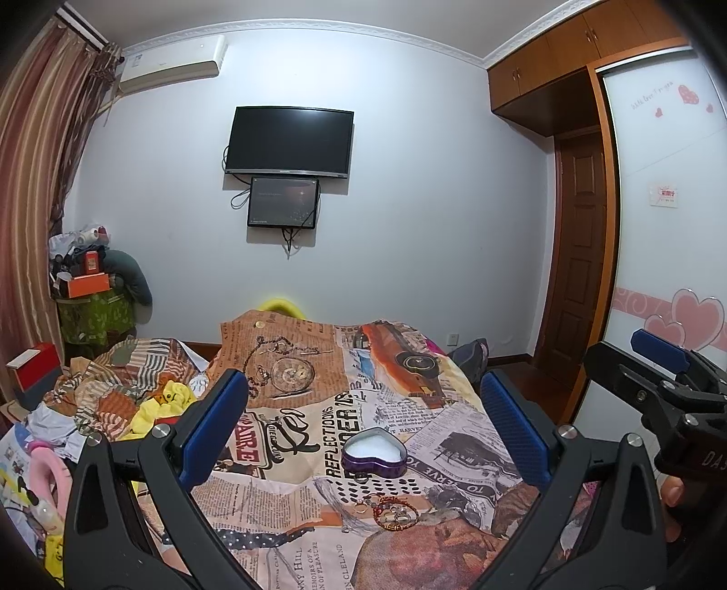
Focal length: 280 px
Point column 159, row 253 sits 55 inches from the camera.
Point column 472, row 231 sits 72 inches from the camera.
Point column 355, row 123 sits 60 inches from the camera.
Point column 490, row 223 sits 73 inches from the camera.
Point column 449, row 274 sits 73 inches from the camera.
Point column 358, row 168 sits 62 inches from the camera.
